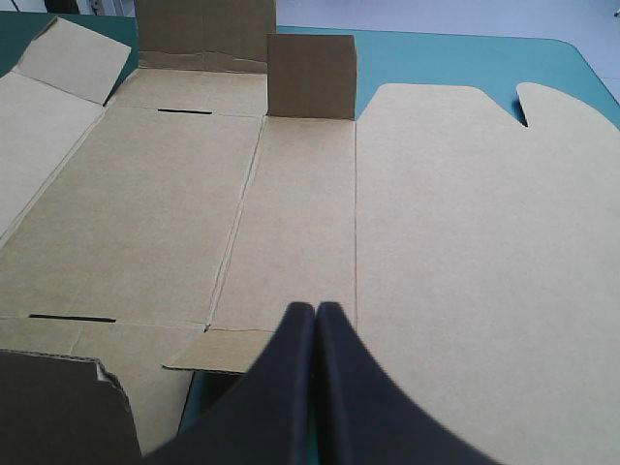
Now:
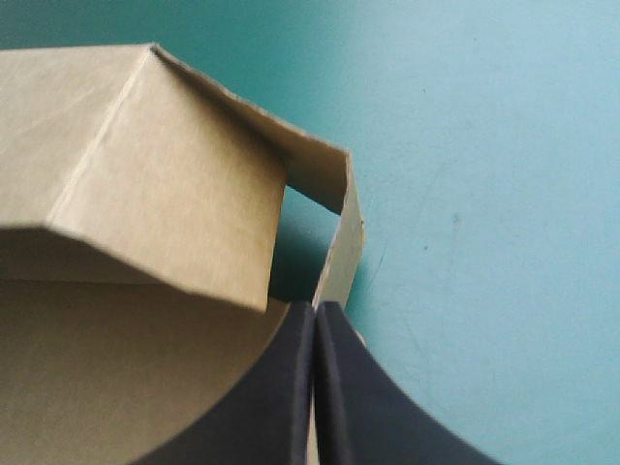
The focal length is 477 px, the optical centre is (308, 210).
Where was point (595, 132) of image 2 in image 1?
[449, 119]
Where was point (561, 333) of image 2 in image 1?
[432, 234]
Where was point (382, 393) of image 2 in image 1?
on the gripper
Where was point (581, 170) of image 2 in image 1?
[440, 139]
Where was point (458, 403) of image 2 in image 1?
[347, 283]
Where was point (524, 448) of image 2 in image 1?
[406, 311]
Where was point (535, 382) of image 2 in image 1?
[413, 266]
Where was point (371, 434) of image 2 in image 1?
on the gripper
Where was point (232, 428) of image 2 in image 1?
on the gripper
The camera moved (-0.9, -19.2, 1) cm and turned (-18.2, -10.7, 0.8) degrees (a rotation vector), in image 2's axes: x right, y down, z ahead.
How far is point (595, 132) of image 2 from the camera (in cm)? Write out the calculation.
Match in image 1: (449, 119)
Lens distortion: small
Corrected for the turn = (449, 119) rotated by (18.2, 10.7, -0.8) degrees = (577, -74)
Disparity in y = -74 − 132 = -206 px
Pixels from centre = -74 − 210 = -284 px
Depth = (focal length × move down − pixels from centre × move ahead) / disparity = (477 × (-19.2) − (-284) × 1) / (-206) = (-9158.4 − (-284)) / (-206) = -8874.4 / (-206) = 43.1 cm
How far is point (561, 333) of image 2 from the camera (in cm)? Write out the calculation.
Match in image 1: (432, 234)
Lens distortion: small
Corrected for the turn = (432, 234) rotated by (18.2, 10.7, -0.8) degrees = (540, 72)
Disparity in y = 72 − 333 = -261 px
Pixels from centre = 72 − 210 = -138 px
Depth = (focal length × move down − pixels from centre × move ahead) / disparity = (477 × (-19.2) − (-138) × 1) / (-261) = (-9158.4 − (-138)) / (-261) = -9020.4 / (-261) = 34.6 cm
